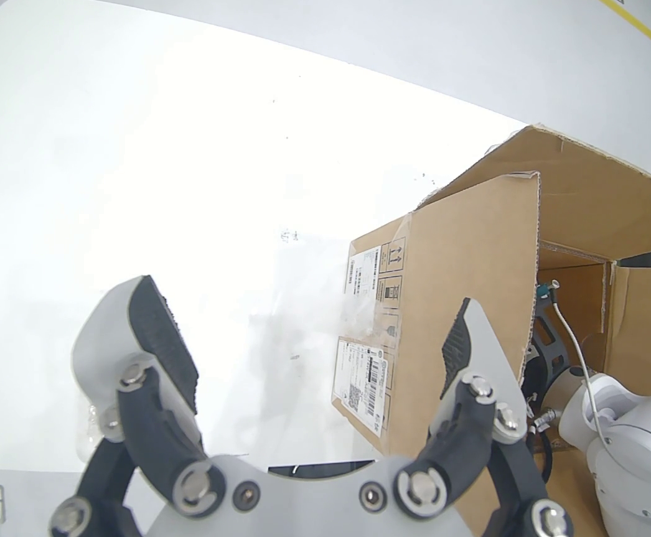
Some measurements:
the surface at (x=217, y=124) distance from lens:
40 cm
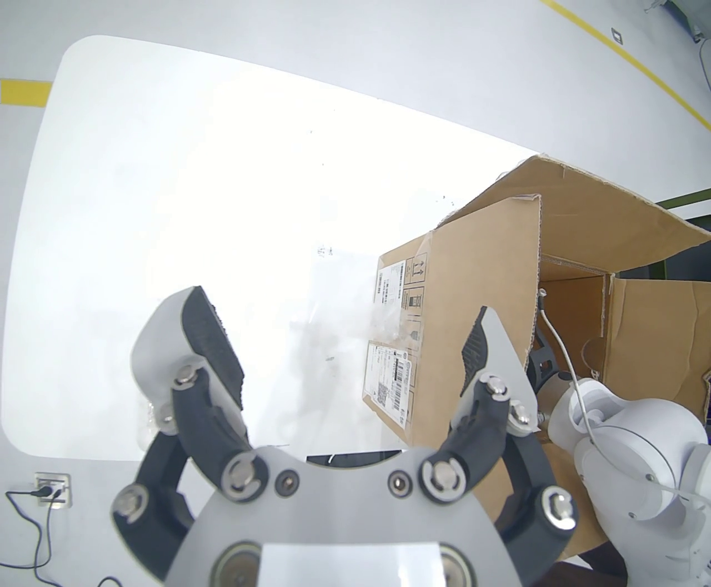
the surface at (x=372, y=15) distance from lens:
114 cm
